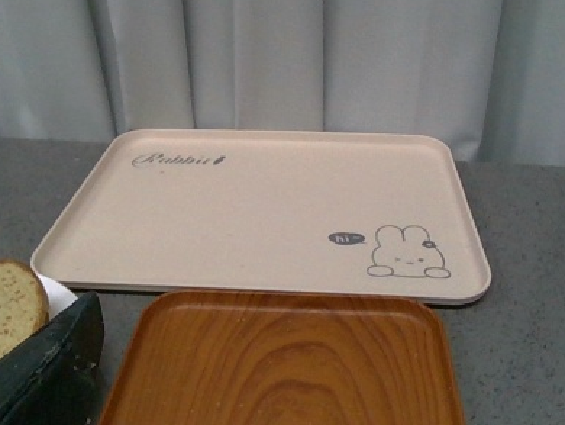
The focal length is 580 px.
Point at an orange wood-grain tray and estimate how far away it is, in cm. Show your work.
Location: (278, 405)
Edge pixels: (106, 403), (459, 403)
Apparent size = 459 - 106 = 353 px
True size ~ 22.3 cm
Distance = focal length * true size / apparent size = 580 * 22.3 / 353 = 36.6 cm
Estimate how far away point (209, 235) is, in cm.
52.6
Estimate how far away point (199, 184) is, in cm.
59.7
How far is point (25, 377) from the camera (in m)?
0.07
